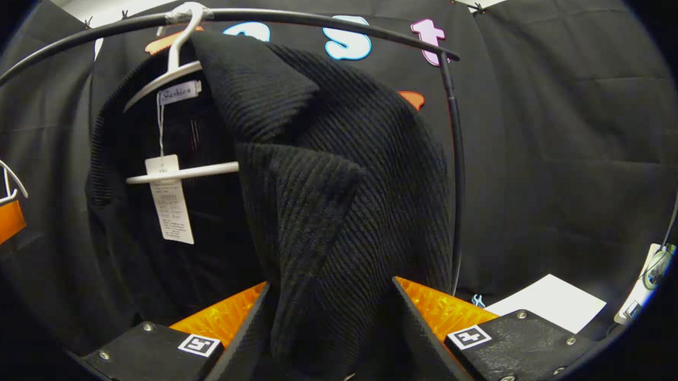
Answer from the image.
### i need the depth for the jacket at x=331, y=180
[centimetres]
10.7 cm

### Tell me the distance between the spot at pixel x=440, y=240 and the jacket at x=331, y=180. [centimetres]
9.2 cm

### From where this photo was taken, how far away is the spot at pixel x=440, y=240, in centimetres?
14.7 cm

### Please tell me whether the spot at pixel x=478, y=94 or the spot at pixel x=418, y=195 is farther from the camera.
The spot at pixel x=478, y=94

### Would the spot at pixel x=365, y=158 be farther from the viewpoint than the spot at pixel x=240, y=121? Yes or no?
Yes

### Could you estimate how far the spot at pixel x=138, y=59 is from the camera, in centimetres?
62.4 cm

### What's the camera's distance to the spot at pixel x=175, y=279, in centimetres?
24.2 cm

